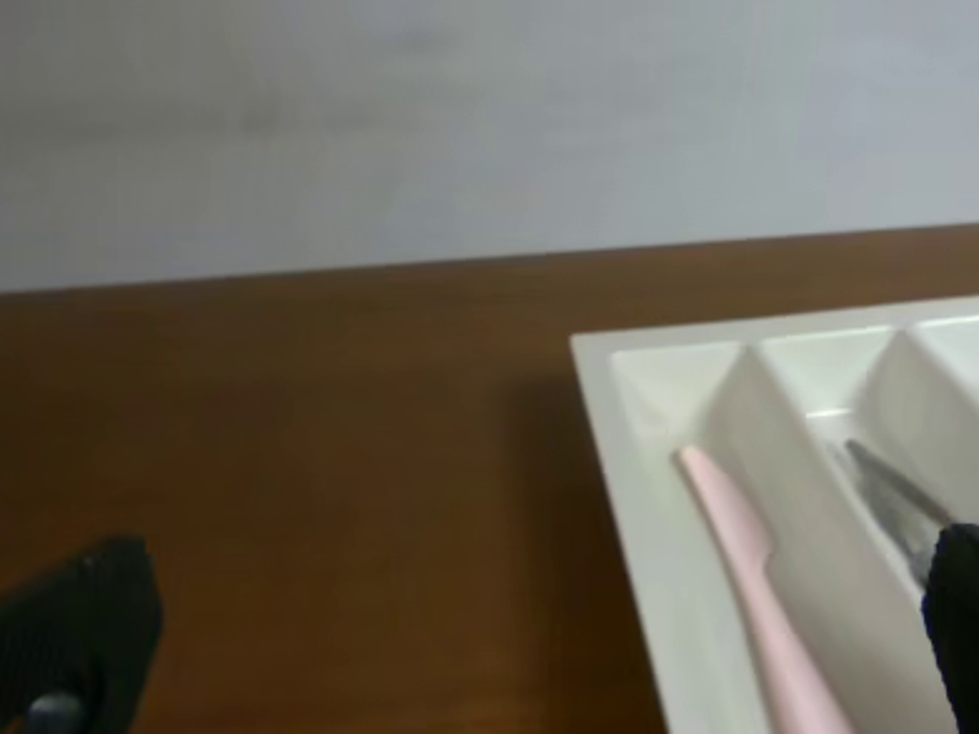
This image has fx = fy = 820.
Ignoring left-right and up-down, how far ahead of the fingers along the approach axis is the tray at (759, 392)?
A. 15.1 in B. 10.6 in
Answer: B. 10.6 in
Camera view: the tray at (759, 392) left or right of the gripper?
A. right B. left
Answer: A. right
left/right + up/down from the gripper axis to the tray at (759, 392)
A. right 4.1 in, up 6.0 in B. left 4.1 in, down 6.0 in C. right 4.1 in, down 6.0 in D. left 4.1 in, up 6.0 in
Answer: C. right 4.1 in, down 6.0 in
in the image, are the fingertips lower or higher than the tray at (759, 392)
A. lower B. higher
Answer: A. lower
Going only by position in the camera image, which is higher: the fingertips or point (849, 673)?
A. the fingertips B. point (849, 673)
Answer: A. the fingertips
